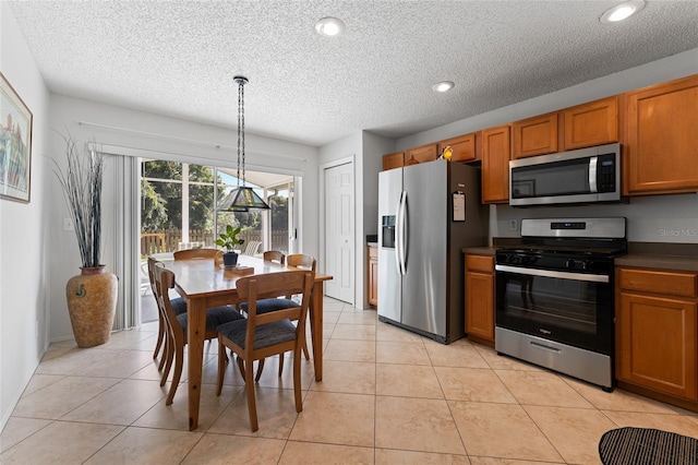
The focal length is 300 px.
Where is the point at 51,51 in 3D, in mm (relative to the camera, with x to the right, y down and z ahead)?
(-2223, -1350, 2260)

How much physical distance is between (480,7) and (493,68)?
0.81 m

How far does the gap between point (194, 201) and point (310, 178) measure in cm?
170

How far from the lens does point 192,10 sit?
182cm

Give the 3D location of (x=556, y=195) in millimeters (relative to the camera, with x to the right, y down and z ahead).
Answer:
(1769, -311, 2572)

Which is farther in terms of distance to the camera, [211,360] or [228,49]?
[211,360]

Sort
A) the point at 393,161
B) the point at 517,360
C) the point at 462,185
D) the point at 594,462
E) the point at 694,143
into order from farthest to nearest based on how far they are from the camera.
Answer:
the point at 393,161, the point at 462,185, the point at 517,360, the point at 694,143, the point at 594,462

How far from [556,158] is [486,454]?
2.29 m

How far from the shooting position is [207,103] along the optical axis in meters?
3.16

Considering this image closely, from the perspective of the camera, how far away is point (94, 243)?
289cm

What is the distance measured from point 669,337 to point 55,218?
16.5 feet

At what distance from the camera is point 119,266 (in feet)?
10.7

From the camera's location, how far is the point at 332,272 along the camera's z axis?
15.6 ft

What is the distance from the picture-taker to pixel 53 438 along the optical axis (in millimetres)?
1629

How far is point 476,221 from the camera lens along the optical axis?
3.22m

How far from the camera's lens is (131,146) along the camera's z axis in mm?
3314

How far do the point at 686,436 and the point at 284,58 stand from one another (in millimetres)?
3452

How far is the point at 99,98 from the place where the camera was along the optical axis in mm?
3051

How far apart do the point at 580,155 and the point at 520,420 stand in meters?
2.04

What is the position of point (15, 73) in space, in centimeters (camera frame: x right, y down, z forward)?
(-216, -103, 195)

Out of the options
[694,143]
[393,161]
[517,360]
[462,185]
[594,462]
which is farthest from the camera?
[393,161]

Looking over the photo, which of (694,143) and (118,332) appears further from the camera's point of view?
(118,332)

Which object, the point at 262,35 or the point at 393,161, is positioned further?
the point at 393,161
